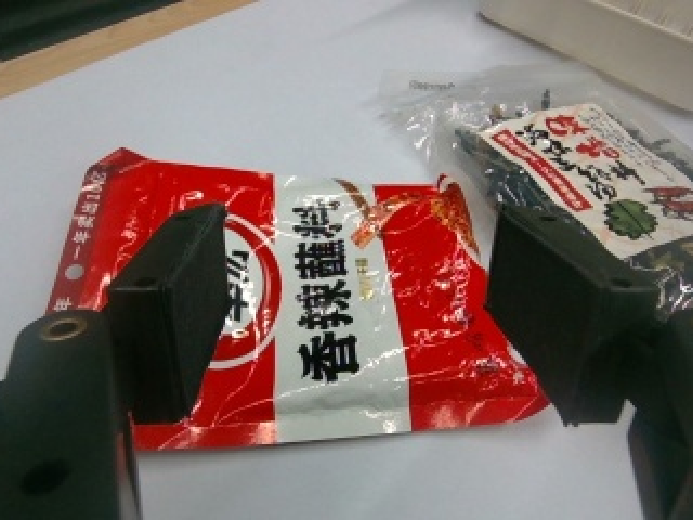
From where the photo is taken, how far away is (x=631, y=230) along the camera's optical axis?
24.8 cm

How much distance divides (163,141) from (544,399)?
262mm

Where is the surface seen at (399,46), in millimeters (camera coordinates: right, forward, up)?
(44, 393, 178)

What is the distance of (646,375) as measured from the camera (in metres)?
0.075

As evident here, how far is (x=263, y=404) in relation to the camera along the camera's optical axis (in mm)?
199

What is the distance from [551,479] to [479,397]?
43 millimetres

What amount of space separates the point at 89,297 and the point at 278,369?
0.091 meters

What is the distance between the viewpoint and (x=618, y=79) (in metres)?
0.382

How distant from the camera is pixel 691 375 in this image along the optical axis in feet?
0.205

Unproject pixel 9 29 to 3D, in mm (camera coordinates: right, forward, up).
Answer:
(-1116, 1504, 765)

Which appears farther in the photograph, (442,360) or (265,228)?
(265,228)

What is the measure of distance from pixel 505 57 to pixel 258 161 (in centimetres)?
23.8

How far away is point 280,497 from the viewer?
0.602 feet

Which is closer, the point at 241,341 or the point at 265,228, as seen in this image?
the point at 241,341

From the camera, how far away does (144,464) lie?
18.4 centimetres

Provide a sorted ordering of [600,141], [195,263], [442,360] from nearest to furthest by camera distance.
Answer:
[195,263], [442,360], [600,141]

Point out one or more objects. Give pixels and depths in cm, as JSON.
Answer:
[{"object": "red sachet", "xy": [325, 315], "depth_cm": 22.6}]

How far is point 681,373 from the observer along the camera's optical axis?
65 mm
